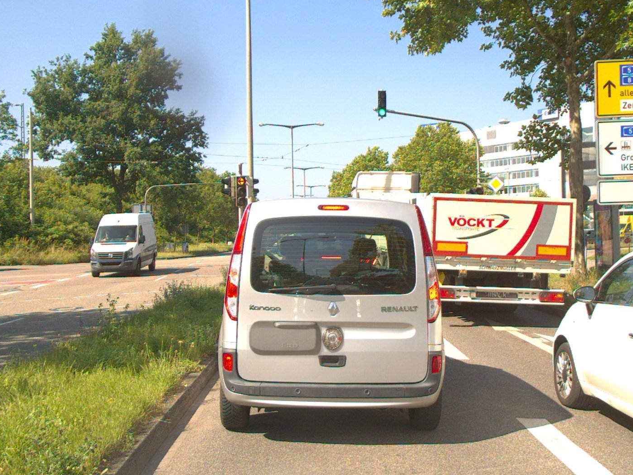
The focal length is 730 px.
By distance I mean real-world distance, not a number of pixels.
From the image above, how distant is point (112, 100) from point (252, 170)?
51648 millimetres

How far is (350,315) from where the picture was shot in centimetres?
534

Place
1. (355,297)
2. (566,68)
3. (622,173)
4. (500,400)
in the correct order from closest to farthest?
(355,297) < (500,400) < (622,173) < (566,68)

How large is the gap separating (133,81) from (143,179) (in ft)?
30.9

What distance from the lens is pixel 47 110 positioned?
6902 cm

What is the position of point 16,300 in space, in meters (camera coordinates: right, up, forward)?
(-8.60, -1.71, 20.99)

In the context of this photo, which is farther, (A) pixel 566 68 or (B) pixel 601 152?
(A) pixel 566 68

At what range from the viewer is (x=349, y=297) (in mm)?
5299

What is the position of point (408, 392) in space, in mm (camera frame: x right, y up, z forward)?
(656, -1054, 5241)

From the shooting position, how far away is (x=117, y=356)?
23.6 feet

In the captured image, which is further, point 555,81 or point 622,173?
point 555,81

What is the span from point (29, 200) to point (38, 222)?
6.88 meters

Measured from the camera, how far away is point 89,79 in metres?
70.3

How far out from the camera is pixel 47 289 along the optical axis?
2519 centimetres

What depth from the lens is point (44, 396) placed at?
579cm

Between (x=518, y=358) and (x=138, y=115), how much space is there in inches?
2479

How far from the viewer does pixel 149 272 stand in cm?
3361

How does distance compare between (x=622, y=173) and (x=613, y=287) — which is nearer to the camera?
(x=613, y=287)

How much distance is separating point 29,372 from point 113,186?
69152 millimetres

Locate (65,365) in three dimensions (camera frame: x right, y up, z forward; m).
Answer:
(-2.38, -1.16, 6.95)

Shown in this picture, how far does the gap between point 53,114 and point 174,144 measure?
39.5 ft

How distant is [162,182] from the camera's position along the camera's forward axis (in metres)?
67.5

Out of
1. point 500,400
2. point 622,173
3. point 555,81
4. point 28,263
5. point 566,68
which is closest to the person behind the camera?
point 500,400
